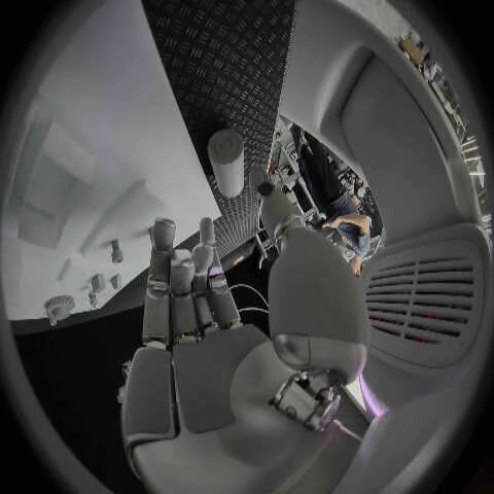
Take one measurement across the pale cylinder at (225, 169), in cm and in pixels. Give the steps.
Real span ~ 6.5 cm
Edges: (224, 130), (226, 197)
Span in pixels = sqrt((226 - 224)**2 + (197 - 130)**2) = 67 px
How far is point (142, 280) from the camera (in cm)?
28.6
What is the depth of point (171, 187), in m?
0.126
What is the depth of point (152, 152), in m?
0.083
